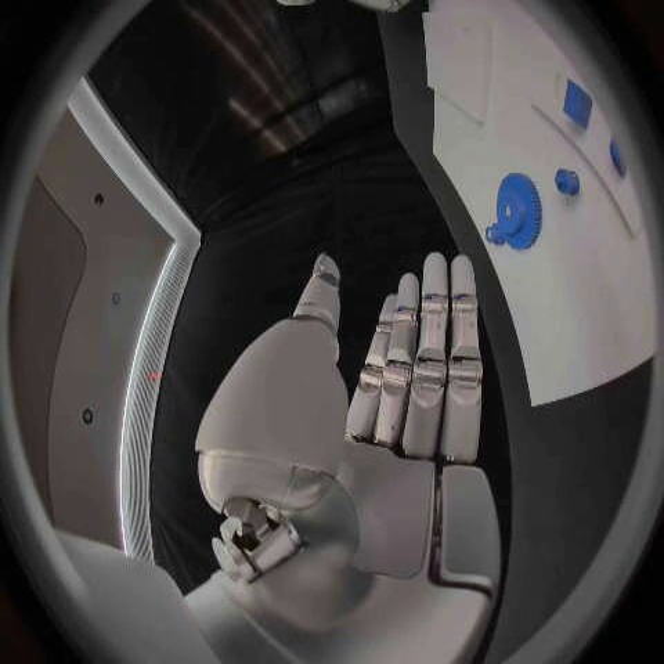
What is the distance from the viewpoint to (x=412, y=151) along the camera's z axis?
346mm

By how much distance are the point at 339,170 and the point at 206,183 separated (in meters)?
1.017

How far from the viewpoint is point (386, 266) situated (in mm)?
727

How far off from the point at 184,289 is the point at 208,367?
83.8 cm

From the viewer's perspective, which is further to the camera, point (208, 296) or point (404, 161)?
point (208, 296)

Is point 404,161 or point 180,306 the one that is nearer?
point 404,161

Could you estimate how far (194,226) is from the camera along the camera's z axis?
1353mm

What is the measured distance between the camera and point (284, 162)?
3.314 feet

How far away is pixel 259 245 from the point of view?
3.478 ft

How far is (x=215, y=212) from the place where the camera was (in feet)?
4.206

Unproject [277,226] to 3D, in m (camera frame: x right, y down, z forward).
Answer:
(-0.350, -0.522, 1.047)

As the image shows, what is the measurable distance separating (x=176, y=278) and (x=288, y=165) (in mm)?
1211

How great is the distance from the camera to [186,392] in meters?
0.992

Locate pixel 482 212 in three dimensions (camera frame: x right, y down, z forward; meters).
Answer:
(0.191, -0.125, 0.180)

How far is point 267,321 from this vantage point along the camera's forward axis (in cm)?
86.6

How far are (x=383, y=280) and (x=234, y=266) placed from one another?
95.6 cm

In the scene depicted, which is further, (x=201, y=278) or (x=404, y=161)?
(x=201, y=278)
